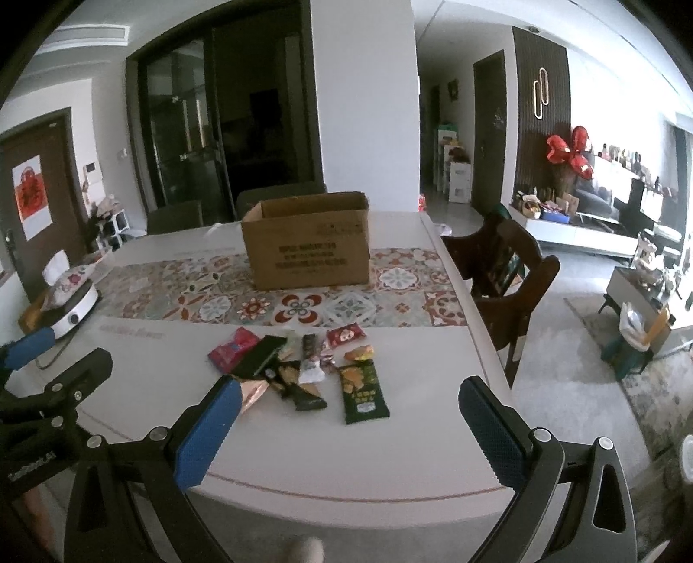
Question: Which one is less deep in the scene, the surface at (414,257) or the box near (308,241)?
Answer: The box near (308,241)

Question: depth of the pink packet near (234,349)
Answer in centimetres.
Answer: 36.2 cm

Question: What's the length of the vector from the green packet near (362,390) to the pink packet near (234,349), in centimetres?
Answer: 19.5 cm

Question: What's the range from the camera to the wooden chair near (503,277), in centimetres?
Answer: 63.8 cm

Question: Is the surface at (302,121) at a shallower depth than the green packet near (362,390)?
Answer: No

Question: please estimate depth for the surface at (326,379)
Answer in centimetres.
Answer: 33.7 cm

